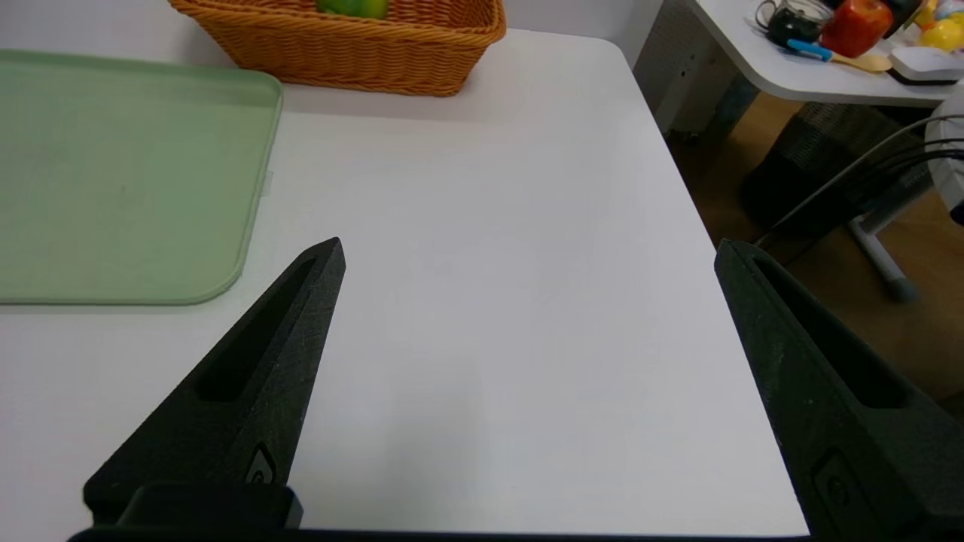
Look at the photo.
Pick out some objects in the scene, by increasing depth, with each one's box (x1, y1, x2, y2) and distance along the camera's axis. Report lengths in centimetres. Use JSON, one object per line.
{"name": "green tray", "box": [0, 50, 282, 304], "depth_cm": 38.0}
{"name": "orange wicker basket", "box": [169, 0, 506, 96], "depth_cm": 44.1}
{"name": "wooden spoon", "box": [788, 39, 892, 73], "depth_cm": 74.2}

